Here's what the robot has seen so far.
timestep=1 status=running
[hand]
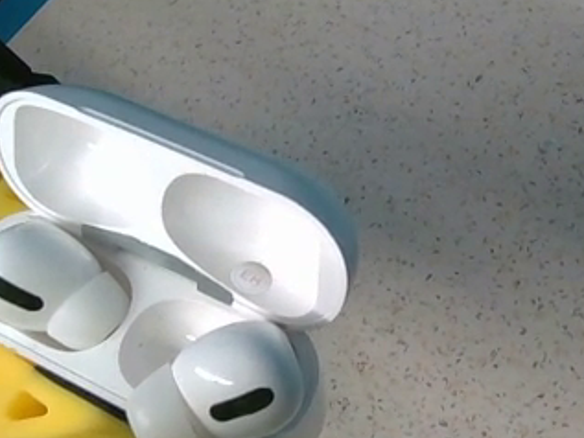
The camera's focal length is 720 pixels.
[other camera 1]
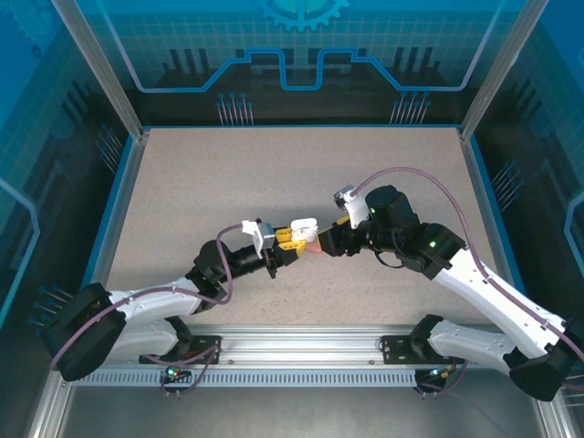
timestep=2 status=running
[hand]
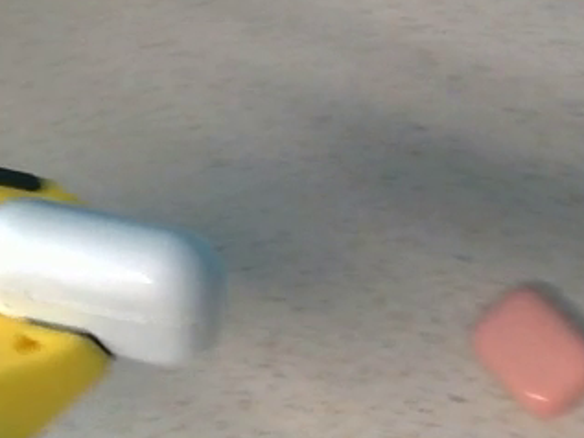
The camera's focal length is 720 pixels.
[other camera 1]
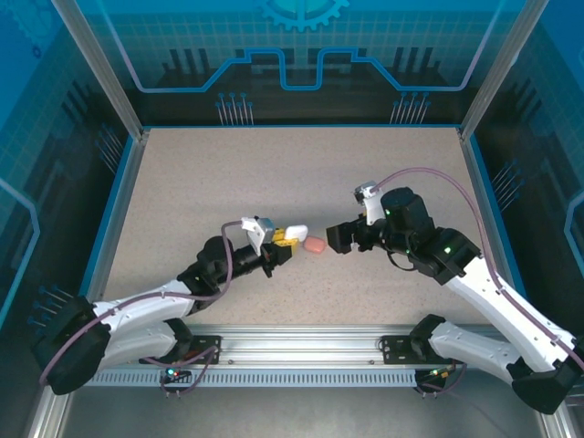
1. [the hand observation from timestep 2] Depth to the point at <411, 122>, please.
roughly 0.427 meters
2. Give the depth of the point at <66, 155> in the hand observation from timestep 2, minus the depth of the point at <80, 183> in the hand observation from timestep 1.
0.434 meters
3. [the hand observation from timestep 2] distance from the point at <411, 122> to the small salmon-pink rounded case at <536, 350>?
roughly 0.166 meters
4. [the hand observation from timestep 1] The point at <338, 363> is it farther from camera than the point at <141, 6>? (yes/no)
no
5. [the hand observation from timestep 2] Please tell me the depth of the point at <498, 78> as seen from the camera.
roughly 0.414 meters
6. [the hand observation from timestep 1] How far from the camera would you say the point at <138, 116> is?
roughly 0.104 meters
